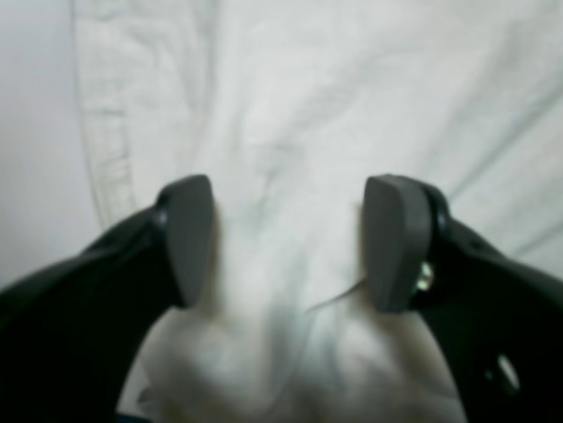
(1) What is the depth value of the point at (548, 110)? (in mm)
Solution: 116 mm
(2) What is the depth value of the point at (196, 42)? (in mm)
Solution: 138 mm
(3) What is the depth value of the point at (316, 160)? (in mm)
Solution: 136 mm
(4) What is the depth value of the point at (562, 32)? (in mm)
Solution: 110 mm
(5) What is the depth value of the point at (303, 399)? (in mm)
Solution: 156 mm
